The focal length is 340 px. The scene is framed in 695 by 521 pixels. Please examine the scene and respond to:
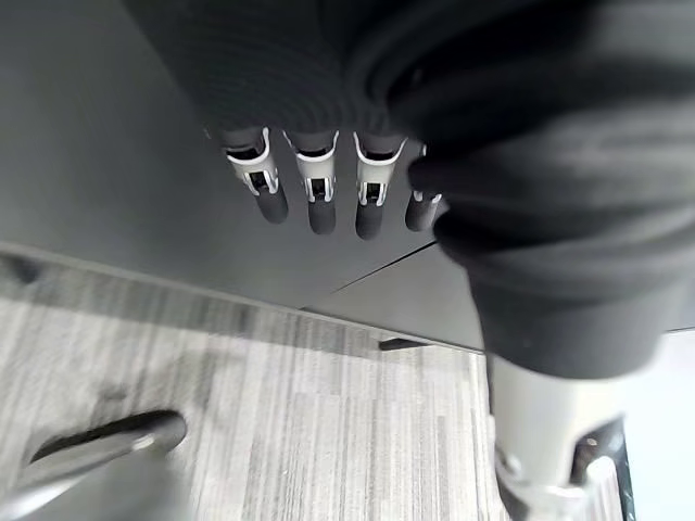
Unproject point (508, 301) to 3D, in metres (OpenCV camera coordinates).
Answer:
(0.033, 0.004, 0.072)

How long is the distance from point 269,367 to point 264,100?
613mm

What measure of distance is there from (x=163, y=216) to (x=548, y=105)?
253 mm

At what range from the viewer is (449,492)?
0.804 metres

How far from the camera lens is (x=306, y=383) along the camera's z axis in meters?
0.671

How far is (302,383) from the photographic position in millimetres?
667

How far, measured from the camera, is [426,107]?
0.198 feet

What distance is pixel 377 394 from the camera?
765 mm

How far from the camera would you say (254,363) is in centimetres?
62.2

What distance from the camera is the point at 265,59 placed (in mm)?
64

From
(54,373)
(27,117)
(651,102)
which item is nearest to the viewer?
(651,102)

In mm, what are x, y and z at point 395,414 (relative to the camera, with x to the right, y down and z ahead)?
(93, 304, 779)

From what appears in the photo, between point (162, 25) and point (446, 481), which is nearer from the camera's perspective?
point (162, 25)

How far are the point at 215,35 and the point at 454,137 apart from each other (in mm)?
46

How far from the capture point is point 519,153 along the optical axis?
0.173 ft

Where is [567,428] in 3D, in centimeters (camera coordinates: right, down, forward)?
(5.0, 3.5, 8.2)

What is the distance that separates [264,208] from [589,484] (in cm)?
14.6

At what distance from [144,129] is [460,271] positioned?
0.840 feet

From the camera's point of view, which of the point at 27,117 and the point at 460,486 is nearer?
the point at 27,117

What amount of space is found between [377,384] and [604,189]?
0.762 m

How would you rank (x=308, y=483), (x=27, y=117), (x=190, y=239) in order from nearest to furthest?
(x=27, y=117)
(x=190, y=239)
(x=308, y=483)

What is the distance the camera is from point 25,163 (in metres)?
0.194

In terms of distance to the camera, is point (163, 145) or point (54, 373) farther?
point (54, 373)
